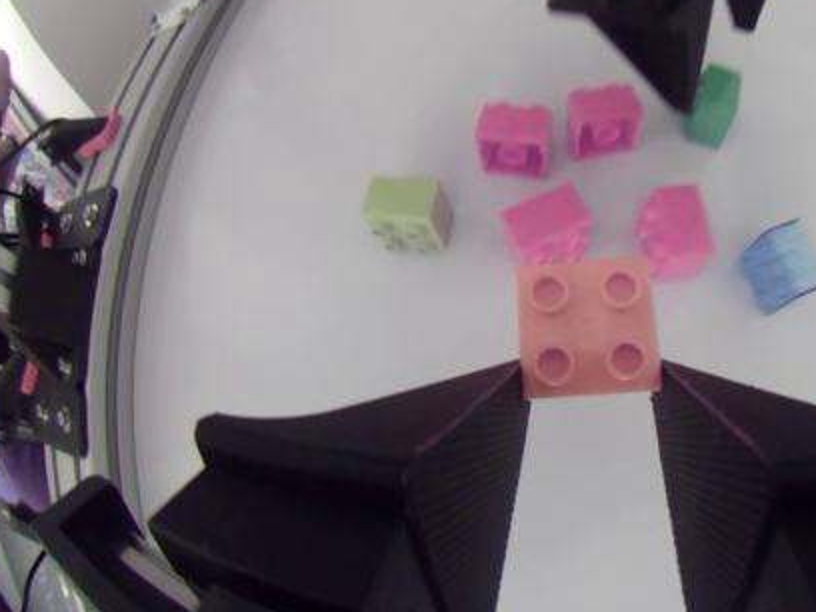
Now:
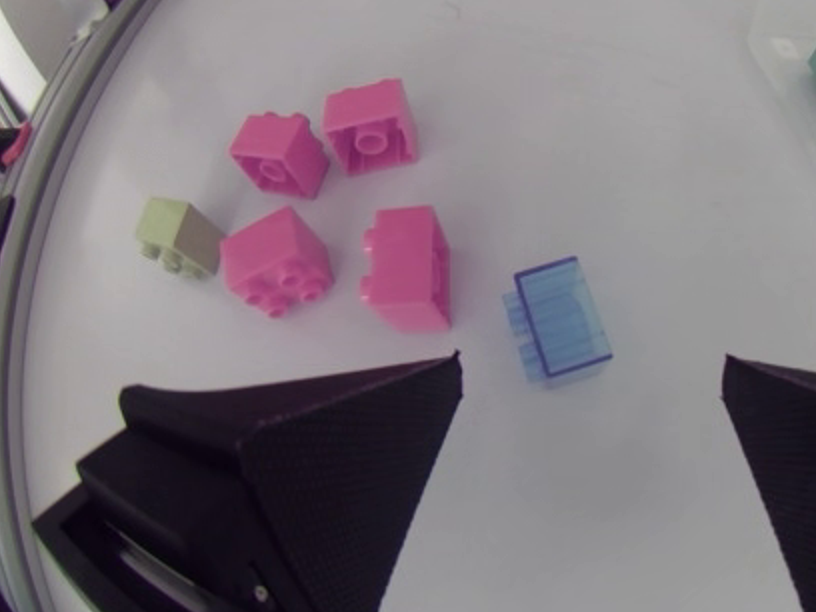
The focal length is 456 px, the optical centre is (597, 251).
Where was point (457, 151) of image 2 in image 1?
[663, 142]
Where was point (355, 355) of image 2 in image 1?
hidden
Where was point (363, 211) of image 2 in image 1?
[597, 189]
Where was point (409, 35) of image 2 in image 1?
[585, 40]
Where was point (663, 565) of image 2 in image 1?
out of view
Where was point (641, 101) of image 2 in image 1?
[782, 107]
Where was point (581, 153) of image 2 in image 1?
[753, 146]
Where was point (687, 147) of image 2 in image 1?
out of view
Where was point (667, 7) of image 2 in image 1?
[779, 27]
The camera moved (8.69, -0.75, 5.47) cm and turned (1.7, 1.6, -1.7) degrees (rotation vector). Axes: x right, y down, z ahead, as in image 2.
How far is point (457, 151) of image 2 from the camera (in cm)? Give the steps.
In image 1: (663, 142)
Lens distortion: too large to triangulate
Estimated depth ≈ 17.7 cm
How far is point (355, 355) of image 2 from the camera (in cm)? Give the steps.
In image 1: hidden, so can't triangulate
Estimated depth ≈ 14.0 cm
